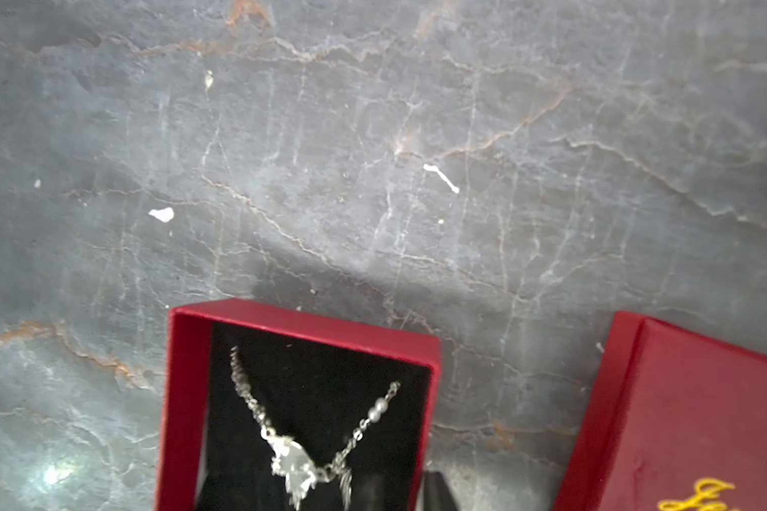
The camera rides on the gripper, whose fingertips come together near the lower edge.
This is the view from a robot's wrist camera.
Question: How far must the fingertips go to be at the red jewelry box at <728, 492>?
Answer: 3.6in.

